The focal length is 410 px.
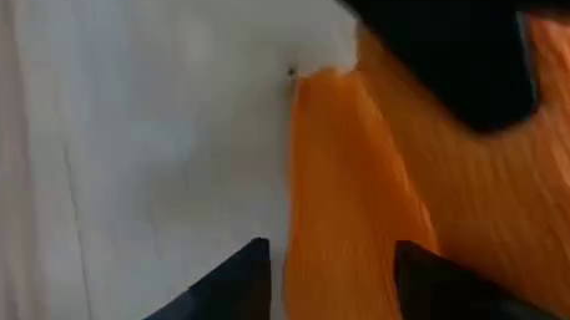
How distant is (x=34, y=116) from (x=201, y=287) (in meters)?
0.08

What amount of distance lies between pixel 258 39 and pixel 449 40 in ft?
0.26

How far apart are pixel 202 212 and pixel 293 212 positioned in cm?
2.6

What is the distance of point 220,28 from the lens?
0.14 metres

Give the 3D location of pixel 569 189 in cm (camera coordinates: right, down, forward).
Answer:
(5.1, 0.5, 7.0)

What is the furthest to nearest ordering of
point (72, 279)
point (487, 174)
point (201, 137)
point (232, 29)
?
1. point (232, 29)
2. point (201, 137)
3. point (72, 279)
4. point (487, 174)

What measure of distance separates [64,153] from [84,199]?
0.050 feet

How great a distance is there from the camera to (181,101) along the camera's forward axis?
0.421 feet

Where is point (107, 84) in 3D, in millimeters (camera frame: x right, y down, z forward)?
(-54, -23, 127)

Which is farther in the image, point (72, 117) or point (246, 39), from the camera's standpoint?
point (246, 39)

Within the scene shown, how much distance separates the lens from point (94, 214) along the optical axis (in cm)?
10.9

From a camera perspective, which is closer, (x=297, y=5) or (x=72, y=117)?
(x=72, y=117)

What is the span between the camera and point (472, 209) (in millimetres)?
81

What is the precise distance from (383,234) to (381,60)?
0.05 meters

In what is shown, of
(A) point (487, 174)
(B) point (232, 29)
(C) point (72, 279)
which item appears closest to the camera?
(A) point (487, 174)

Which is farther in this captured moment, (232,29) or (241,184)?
(232,29)

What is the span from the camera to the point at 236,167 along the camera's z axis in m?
0.12

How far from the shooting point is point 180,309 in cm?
6.7

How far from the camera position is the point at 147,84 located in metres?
0.13

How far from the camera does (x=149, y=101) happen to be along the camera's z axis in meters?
0.13

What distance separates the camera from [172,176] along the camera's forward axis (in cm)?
11.7

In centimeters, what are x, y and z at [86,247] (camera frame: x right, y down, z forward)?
(-5.1, 2.3, 10.5)

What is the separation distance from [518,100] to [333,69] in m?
0.07
